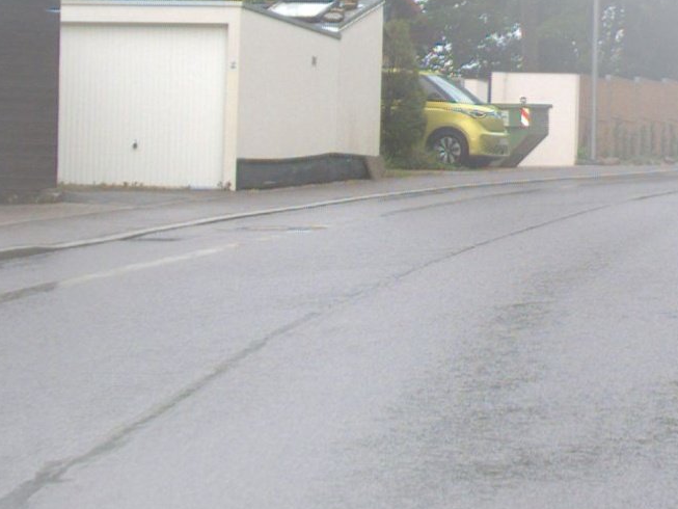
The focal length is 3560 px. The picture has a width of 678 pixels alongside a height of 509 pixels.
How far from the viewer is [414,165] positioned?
57.4m

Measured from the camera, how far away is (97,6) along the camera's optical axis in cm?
4949

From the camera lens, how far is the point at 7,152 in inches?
1668

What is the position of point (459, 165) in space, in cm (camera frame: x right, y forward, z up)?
(204, 6052, 150)

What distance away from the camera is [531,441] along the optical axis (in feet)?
49.2

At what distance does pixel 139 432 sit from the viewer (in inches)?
614

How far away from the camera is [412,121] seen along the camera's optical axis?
64881 mm

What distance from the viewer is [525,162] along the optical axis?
229ft

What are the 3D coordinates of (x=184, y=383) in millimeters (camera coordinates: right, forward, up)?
(-777, 17930, -642)

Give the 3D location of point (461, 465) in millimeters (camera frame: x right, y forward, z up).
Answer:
(477, 13891, -818)

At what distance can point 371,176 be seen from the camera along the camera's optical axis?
54.6 metres

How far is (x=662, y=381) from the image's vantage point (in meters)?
18.0
